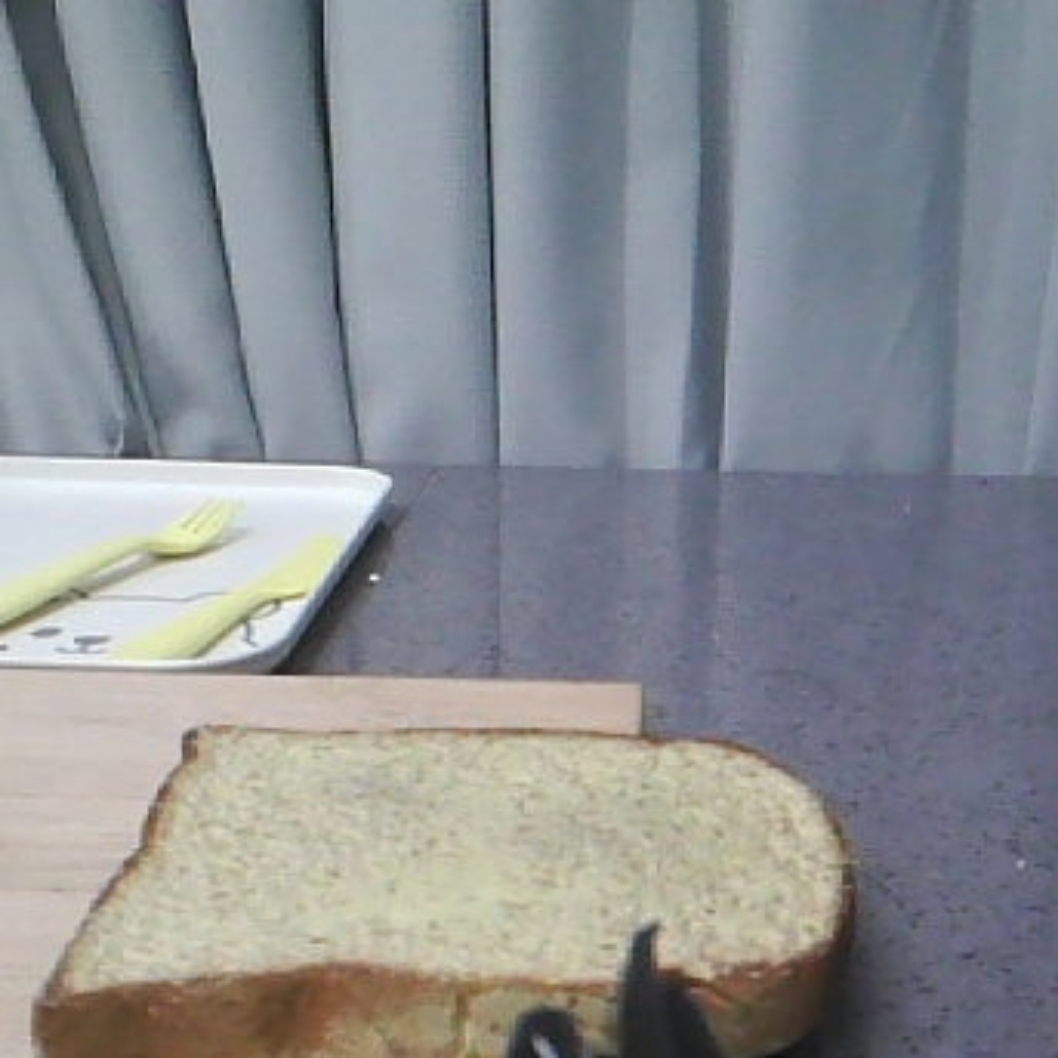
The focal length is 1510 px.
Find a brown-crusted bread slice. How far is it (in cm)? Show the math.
Pixel: (334, 896)
Edge pixels: (93, 908), (852, 890)
Size in the image = √((852 - 93)² + (908 - 890)²) = 759 px
Physical size ≈ 14.1 cm
Distance = focal length · physical size / size in the image = 1510 · 14.1 / 759 = 28.1 cm
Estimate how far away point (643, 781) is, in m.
0.329
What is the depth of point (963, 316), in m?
0.734
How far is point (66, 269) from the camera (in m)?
0.736
